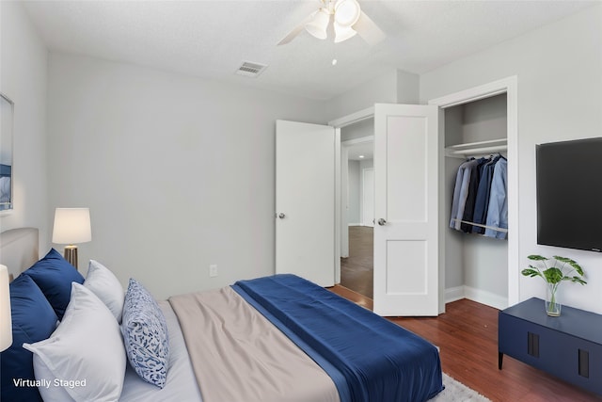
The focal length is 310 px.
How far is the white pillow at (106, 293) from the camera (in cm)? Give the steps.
Opposite edges: (90, 259), (118, 322)
True size ≈ 34.9 cm
Apparent size = √((118 - 90)² + (322 - 259)²) = 69 px
Distance = focal length × true size / apparent size = 310 × 34.9 / 69 = 156.8 cm
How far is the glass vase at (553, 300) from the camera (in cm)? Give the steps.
Opposite edges: (551, 284), (554, 316)
True size ≈ 22.5 cm
Apparent size = √((554 - 551)² + (316 - 284)²) = 32 px
Distance = focal length × true size / apparent size = 310 × 22.5 / 32 = 218.0 cm
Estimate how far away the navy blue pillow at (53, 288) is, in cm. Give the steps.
Opposite edges: (24, 270), (63, 316)
True size ≈ 27.1 cm
Apparent size = √((63 - 24)² + (316 - 270)²) = 60 px
Distance = focal length × true size / apparent size = 310 × 27.1 / 60 = 140.0 cm
